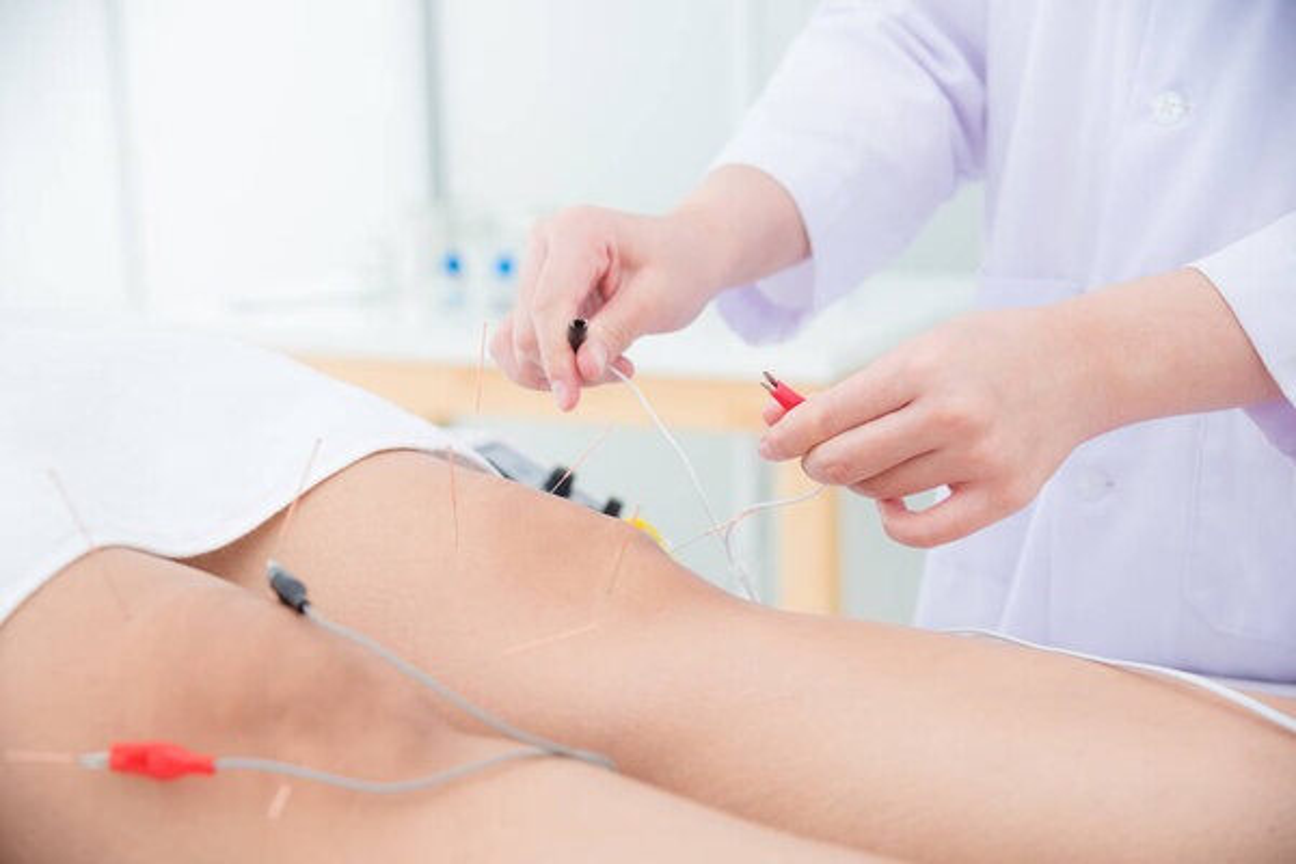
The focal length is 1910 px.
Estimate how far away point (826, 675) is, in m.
0.81
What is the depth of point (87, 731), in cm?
72.1
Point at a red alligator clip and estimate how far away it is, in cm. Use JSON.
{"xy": [158, 761], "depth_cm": 68.3}
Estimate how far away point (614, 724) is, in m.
0.81
